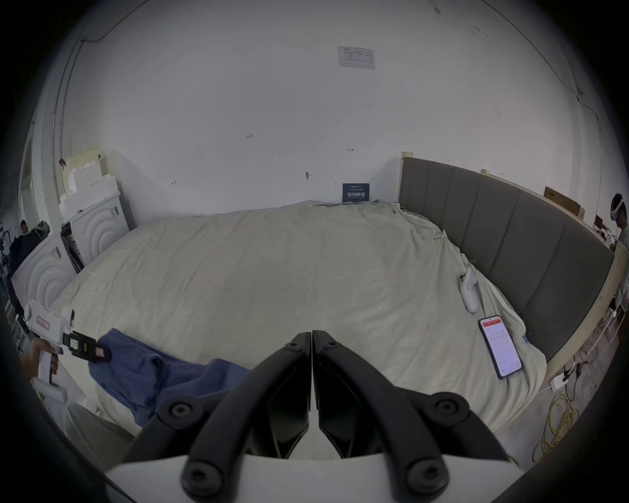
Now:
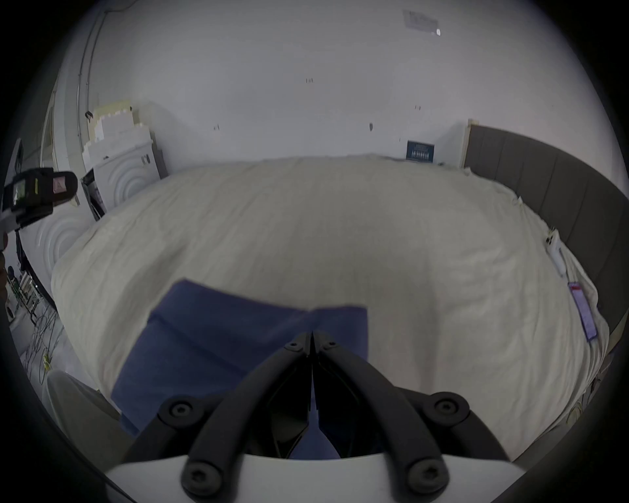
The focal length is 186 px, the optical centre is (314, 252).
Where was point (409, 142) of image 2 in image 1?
[344, 185]
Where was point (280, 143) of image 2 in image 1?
[229, 197]
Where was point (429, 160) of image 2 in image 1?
[365, 199]
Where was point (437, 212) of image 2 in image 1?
[331, 274]
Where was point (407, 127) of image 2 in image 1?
[341, 171]
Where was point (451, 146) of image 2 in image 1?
[387, 181]
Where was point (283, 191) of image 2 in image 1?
[218, 263]
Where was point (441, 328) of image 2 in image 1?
hidden
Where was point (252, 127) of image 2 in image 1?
[204, 183]
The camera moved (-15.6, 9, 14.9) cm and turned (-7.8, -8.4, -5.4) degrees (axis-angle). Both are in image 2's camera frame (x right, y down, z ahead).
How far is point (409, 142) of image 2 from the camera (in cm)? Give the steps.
Same point in image 1: (344, 185)
Lens distortion: too large to triangulate
Depth: about 87.3 cm
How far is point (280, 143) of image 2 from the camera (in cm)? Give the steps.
Same point in image 1: (229, 197)
Lens distortion: too large to triangulate
Depth: about 99.0 cm
